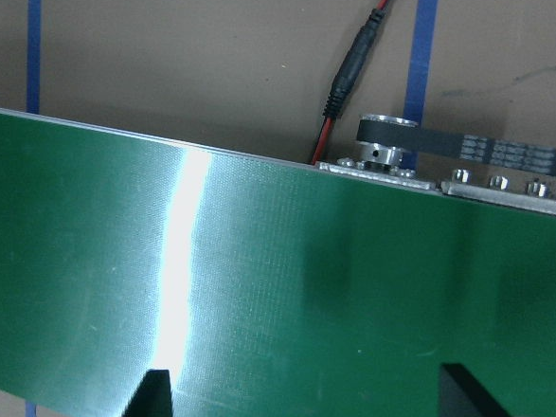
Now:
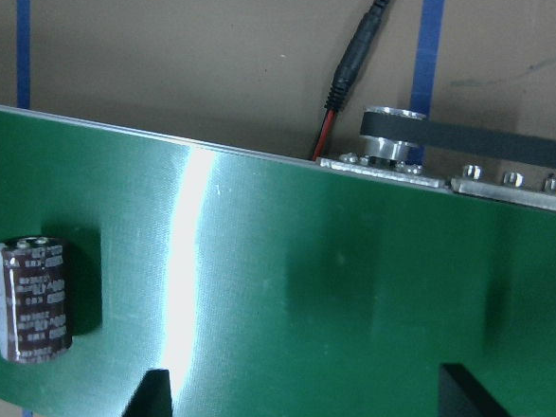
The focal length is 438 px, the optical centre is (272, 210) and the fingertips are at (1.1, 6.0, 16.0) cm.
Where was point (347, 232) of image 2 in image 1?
[344, 232]
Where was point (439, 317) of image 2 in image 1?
[434, 314]
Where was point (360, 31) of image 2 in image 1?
[356, 44]
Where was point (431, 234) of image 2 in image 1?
[423, 233]
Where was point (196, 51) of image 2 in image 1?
[200, 60]
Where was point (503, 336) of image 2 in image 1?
[495, 333]
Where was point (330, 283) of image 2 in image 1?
[328, 281]
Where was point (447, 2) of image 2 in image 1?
[438, 17]
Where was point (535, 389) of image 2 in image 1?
[530, 387]
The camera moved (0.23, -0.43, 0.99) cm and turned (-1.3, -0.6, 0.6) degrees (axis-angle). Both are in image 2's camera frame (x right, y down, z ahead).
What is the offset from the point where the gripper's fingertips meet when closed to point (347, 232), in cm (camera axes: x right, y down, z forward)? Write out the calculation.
In image 1: (344, 232)
Lens distortion: small
Corrected for the turn = (344, 232) rotated by (1.3, 0.6, -0.6) degrees = (349, 221)
Shift in y = 221 − 232 = -11 px
Pixels from centre = 221 − 210 = 11 px
Depth = (focal length × move down − pixels from centre × move ahead) / shift = (438 × (-0.43) − 11 × 0.99) / (-11) = (-188.34 − 10.89) / (-11) = -199.23 / (-11) = 18.1 cm
Right of the camera = (x − centre x) × depth / focal length = (347 − 272) × 18.1 / 438 = 3.1 cm
Down from the camera = (y − centre y) × depth / focal length = (232 − 210) × 18.1 / 438 = 0.9 cm
From the fingertips = (right, down, depth) − fingertips = (3.1, 0.9, 18.1) − (1.1, 6.0, 16.0) = (2.0, -5.1, 2.1) cm
Between the fingers? no
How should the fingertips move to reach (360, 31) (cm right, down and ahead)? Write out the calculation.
In image 1: (356, 44)
Lens distortion: small
Corrected for the turn = (356, 44) rotated by (1.3, 0.6, -0.6) degrees = (360, 31)
Shift in x = 360 − 360 = 0 px, too small to triangulate
Depth ≈ 21.6 cm
Right of the camera = (x − centre x) × depth / focal length = (360 − 272) × 21.6 / 438 = 4.3 cm
Down from the camera = (y − centre y) × depth / focal length = (31 − 210) × 21.6 / 438 = -8.8 cm
From the fingertips = (right, down, depth) − fingertips = (4.3, -8.8, 21.6) − (1.1, 6.0, 16.0) = (3.2, -14.8, 5.6) cm
Between the fingers? no
